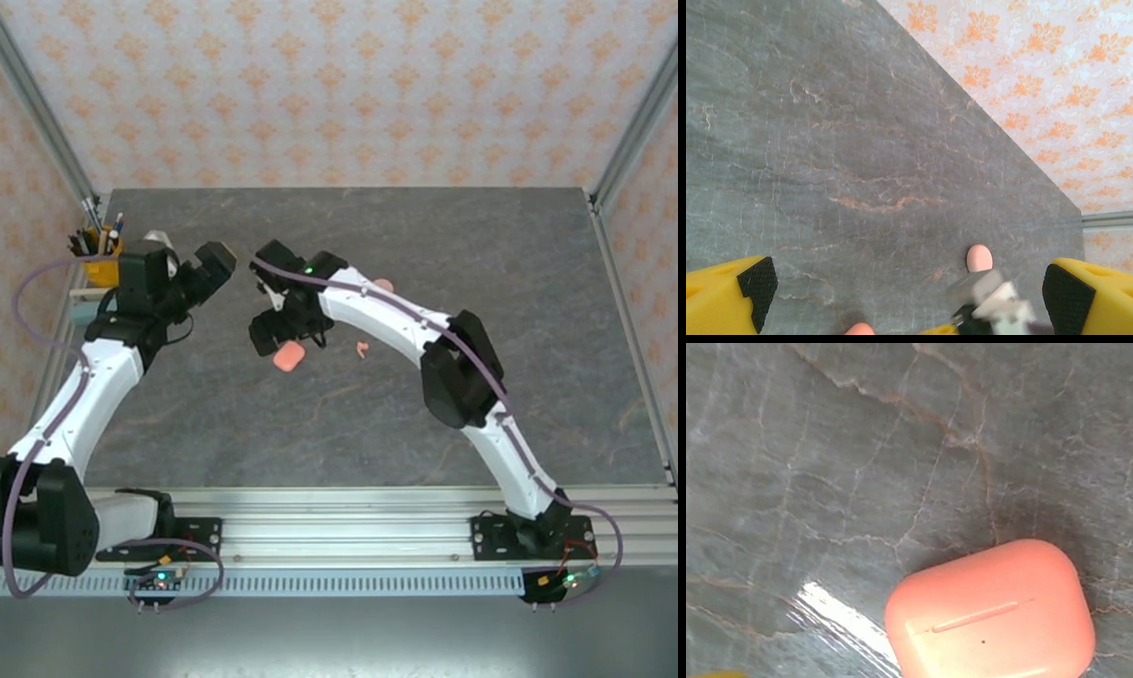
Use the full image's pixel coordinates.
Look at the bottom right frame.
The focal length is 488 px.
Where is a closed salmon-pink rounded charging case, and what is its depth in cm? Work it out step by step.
Location: (990, 622)
Endpoints: (897, 659), (1084, 598)
Apparent span = √((1084 − 897)² + (659 − 598)²) = 197 px
Actual span ≈ 5.7 cm
Distance from the camera = focal length × actual span ÷ apparent span = 488 × 5.7 ÷ 197 = 14.1 cm
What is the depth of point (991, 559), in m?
0.140
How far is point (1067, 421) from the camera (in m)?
0.145
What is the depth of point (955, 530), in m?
0.156
